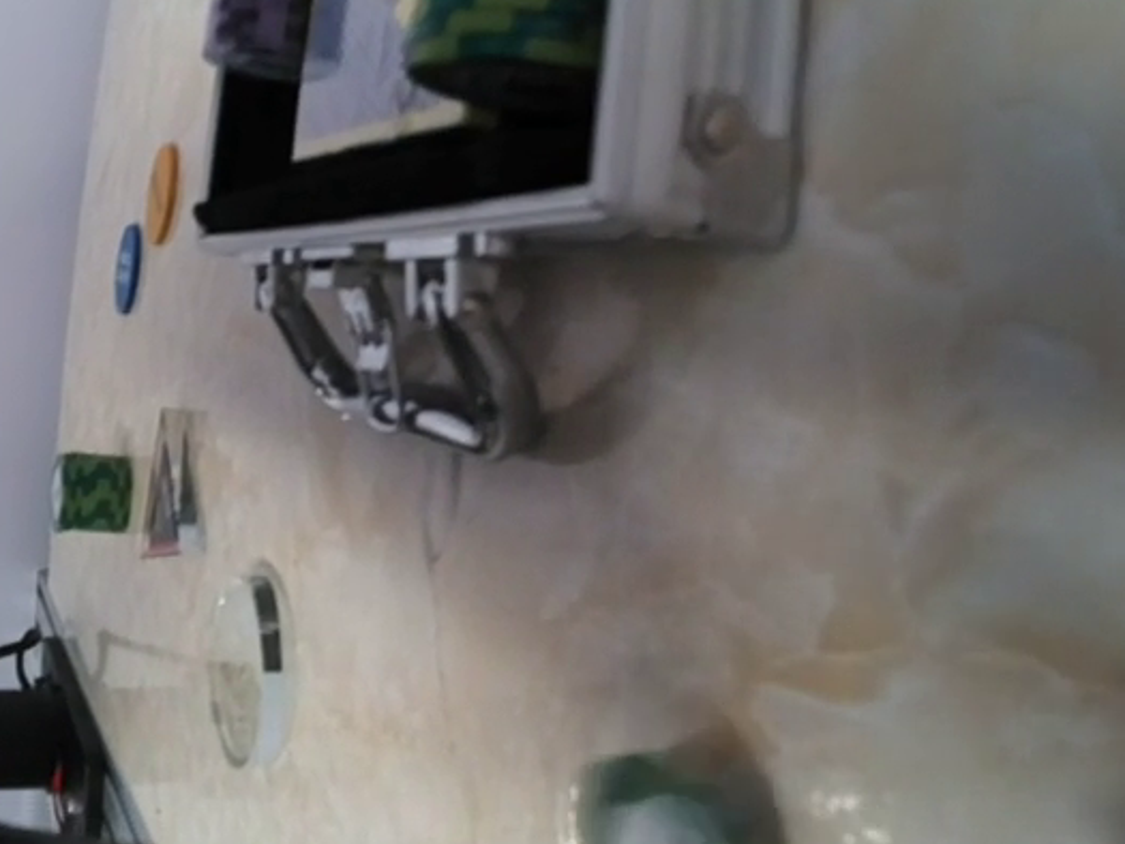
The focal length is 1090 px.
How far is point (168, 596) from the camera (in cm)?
44.7
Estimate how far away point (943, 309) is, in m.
0.127
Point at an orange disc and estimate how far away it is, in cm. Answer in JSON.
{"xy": [161, 215], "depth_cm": 50.4}
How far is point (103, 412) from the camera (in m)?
0.616
